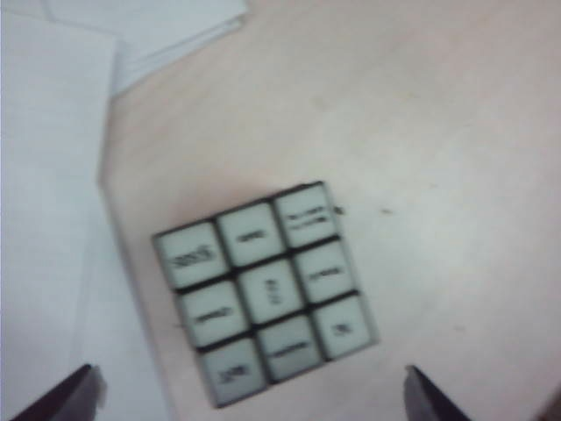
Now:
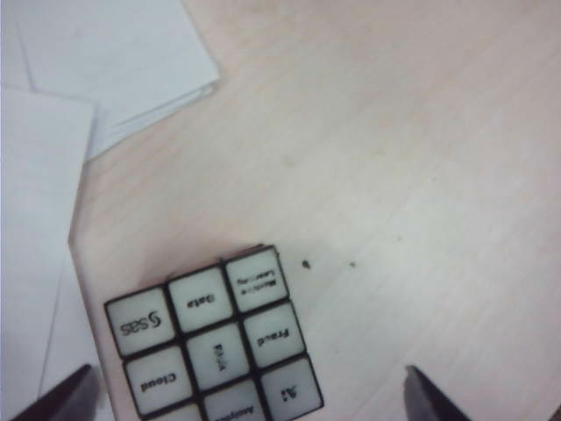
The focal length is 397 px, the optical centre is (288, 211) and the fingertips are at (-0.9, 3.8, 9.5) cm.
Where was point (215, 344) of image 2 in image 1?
[267, 279]
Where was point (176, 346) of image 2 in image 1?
[229, 280]
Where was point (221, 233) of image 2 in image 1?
[254, 177]
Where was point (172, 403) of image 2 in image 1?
[227, 336]
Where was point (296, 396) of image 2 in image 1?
[349, 332]
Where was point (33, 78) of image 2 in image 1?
[49, 6]
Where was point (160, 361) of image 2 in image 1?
[214, 295]
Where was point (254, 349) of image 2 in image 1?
[306, 285]
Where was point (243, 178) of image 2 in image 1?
[274, 120]
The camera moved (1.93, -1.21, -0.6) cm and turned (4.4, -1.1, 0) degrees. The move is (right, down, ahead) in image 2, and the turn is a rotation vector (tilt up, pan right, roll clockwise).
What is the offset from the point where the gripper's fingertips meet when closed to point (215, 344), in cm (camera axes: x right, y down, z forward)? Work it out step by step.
Match in image 1: (267, 279)
Lens distortion: small
Without the rotation = (267, 279) rotated by (-4.4, 1.1, 0) degrees = (274, 311)
Disparity in x = 274 - 215 = 59 px
Pixels from centre = 274 - 288 = -14 px
Depth = (focal length * move right - pixels from centre * move ahead) / disparity = (397 * 1.93 - (-14) * (-0.6)) / 59 = (766.21 - 8.4) / 59 = 757.81 / 59 = 12.8 cm
Right of the camera = (x - centre x) * depth / focal length = (215 - 288) * 12.8 / 397 = -2.4 cm
Down from the camera = (y - centre y) * depth / focal length = (344 - 211) * 12.8 / 397 = 4.3 cm
Offset = (right, down, depth) - fingertips = (-2.4, 4.3, 12.8) - (-0.9, 3.8, 9.5) = (-1.5, 0.5, 3.3) cm
Between the fingers? no
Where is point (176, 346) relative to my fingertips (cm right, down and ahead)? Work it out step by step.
Match in image 1: (229, 280)
Lens distortion: small
Without the rotation = (229, 280) rotated by (-4.4, 1.1, 0) degrees = (236, 312)
Disparity in x = 236 - 176 = 60 px
Pixels from centre = 236 - 288 = -52 px
Depth = (focal length * move right - pixels from centre * move ahead) / disparity = (397 * 1.93 - (-52) * (-0.6)) / 60 = (766.21 - 31.2) / 60 = 735.01 / 60 = 12.3 cm
Right of the camera = (x - centre x) * depth / focal length = (176 - 288) * 12.3 / 397 = -3.5 cm
Down from the camera = (y - centre y) * depth / focal length = (346 - 211) * 12.3 / 397 = 4.2 cm
Offset = (right, down, depth) - fingertips = (-3.5, 4.2, 12.3) - (-0.9, 3.8, 9.5) = (-2.6, 0.4, 2.8) cm
Between the fingers? no
